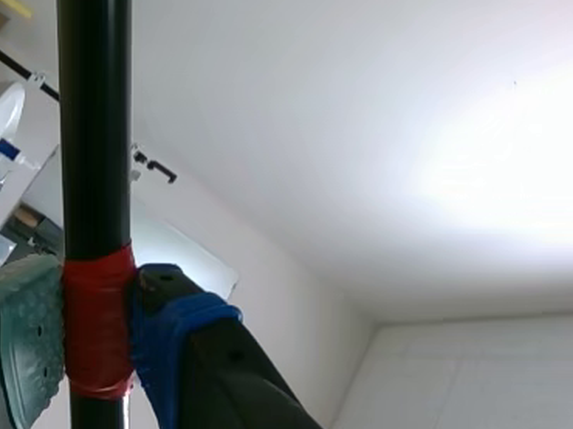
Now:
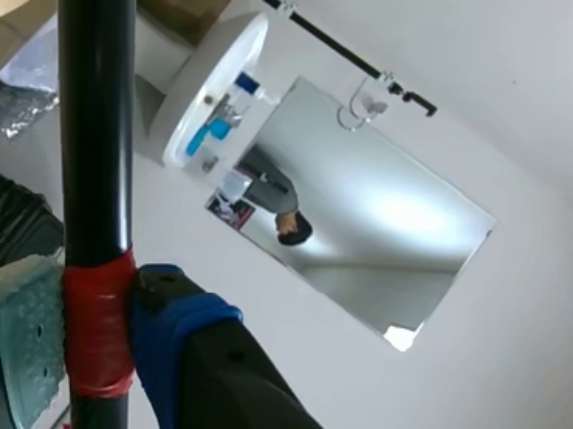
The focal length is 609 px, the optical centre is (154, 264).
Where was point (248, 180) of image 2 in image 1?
[12, 244]
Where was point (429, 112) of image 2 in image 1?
[171, 179]
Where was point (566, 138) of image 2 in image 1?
[285, 203]
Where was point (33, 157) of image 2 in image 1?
out of view
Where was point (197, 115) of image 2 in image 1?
out of view
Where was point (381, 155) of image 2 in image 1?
[138, 219]
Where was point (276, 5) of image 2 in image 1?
[27, 76]
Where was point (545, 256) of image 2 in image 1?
[280, 304]
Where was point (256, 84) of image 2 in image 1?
[16, 150]
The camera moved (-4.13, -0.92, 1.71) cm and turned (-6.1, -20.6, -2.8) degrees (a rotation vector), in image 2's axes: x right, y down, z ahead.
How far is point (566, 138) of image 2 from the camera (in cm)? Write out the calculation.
Match in image 1: (285, 203)
Lens distortion: too large to triangulate
Estimated depth: about 193.4 cm
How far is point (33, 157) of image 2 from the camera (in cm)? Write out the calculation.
Match in image 1: out of view, so can't triangulate
Estimated depth: about 224.1 cm
